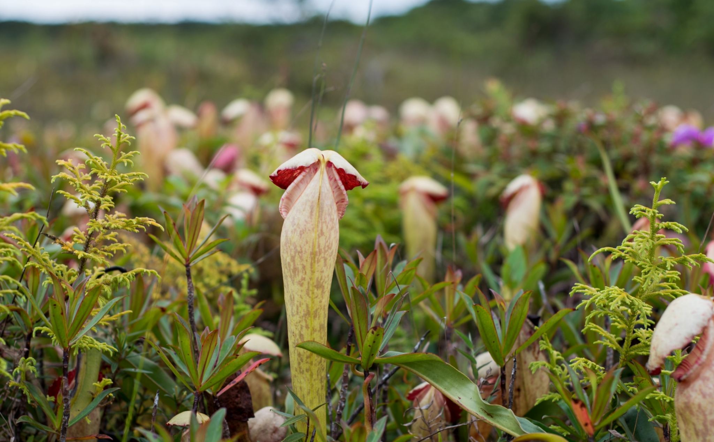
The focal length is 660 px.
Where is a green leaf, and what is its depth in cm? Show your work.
Pixel: (459, 390)
Endpoints: (390, 351), (540, 431)
Size in pixels = sqrt((540 - 390)^2 + (431 - 351)^2) = 170 px
Real size ≈ 8.4 cm
Distance from the camera = focal length * real size / size in pixels = 660 * 8.4 / 170 = 32.6 cm
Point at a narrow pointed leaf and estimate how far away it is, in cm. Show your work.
Pixel: (328, 352)
Endpoints: (298, 343), (359, 363)
Size in pixels = sqrt((359 - 298)^2 + (363 - 343)^2) = 64 px
Real size ≈ 3.2 cm
Distance from the camera = focal length * real size / size in pixels = 660 * 3.2 / 64 = 33.0 cm
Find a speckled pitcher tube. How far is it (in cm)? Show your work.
Pixel: (310, 258)
Endpoints: (304, 429), (315, 149)
Size in pixels = sqrt((315 - 304)^2 + (429 - 149)^2) = 280 px
Real size ≈ 14.8 cm
Distance from the camera = focal length * real size / size in pixels = 660 * 14.8 / 280 = 34.9 cm
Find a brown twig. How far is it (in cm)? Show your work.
Pixel: (190, 310)
Endpoints: (188, 263), (196, 360)
Size in pixels = sqrt((196 - 188)^2 + (360 - 263)^2) = 97 px
Real size ≈ 5.4 cm
Distance from the camera = focal length * real size / size in pixels = 660 * 5.4 / 97 = 36.7 cm
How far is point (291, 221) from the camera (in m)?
0.343
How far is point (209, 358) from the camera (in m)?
0.335
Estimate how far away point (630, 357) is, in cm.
34.2
